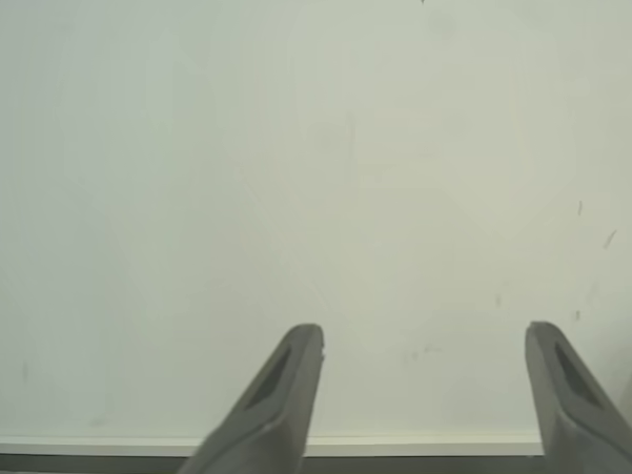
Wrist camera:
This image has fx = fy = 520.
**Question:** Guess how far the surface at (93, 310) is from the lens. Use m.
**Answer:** 0.745 m.

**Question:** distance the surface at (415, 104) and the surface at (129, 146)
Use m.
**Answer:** 0.319 m.

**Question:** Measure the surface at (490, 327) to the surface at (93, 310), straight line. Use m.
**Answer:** 0.517 m.

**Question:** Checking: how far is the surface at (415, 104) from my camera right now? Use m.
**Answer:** 0.523 m.

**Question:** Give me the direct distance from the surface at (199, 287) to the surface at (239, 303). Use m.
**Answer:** 0.052 m.

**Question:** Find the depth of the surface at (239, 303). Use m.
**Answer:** 0.670 m.

